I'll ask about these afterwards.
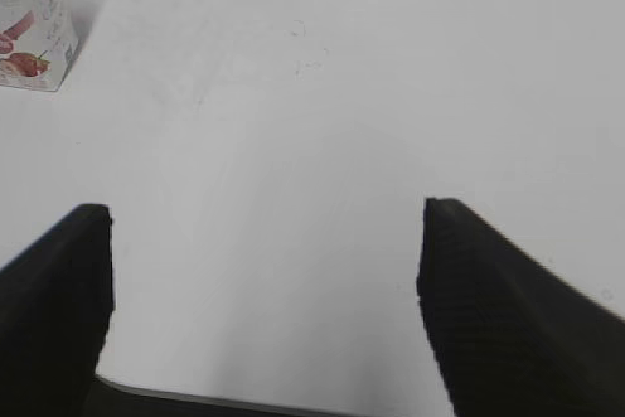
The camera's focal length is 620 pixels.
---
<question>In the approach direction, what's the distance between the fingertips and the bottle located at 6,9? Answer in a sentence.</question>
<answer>The fingertips would come level with the bottle located at 6,9 after a forward move of 10.7 in.</answer>
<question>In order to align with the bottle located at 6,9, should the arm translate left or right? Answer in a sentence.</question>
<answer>Aligning the TCP with the bottle located at 6,9 requires a shift to the left.</answer>
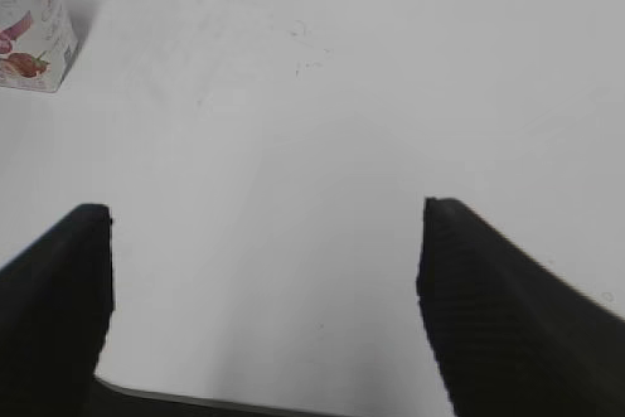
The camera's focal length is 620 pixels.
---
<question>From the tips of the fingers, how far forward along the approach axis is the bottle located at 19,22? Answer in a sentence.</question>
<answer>The along-axis distance from the fingertips to the bottle located at 19,22 works out to 10.9 in.</answer>
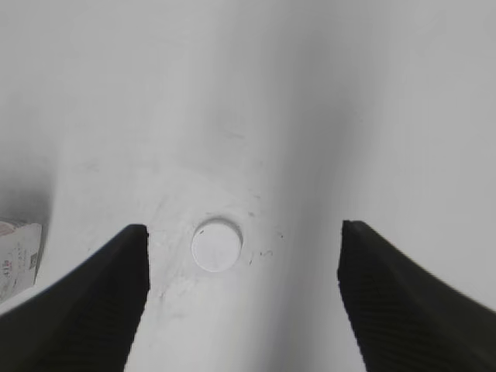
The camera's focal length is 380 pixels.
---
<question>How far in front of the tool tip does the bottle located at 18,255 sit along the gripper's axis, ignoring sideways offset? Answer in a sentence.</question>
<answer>The bottle located at 18,255 lies ahead of the gripper tips, along the gripper axis, by 4.8 in.</answer>
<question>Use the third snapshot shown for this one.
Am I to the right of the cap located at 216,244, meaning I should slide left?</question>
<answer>Yes</answer>
